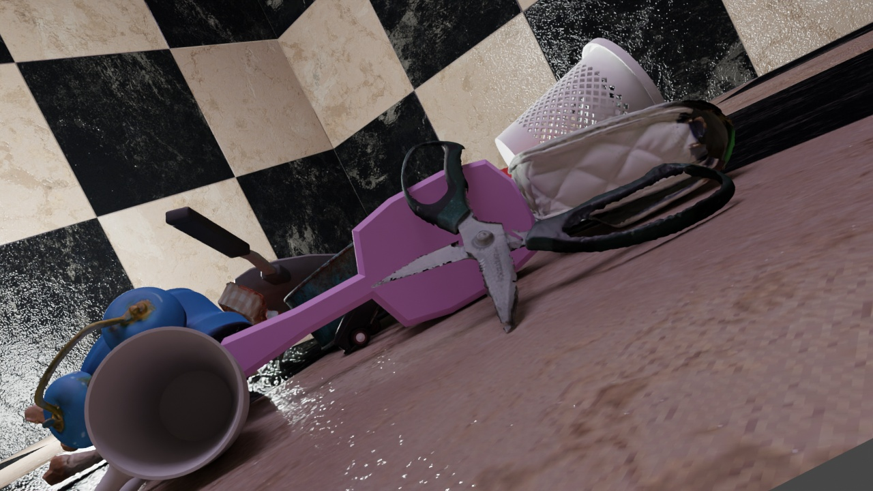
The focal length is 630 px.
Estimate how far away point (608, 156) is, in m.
0.46
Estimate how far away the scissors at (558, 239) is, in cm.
37.0
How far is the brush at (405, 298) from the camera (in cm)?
43.6
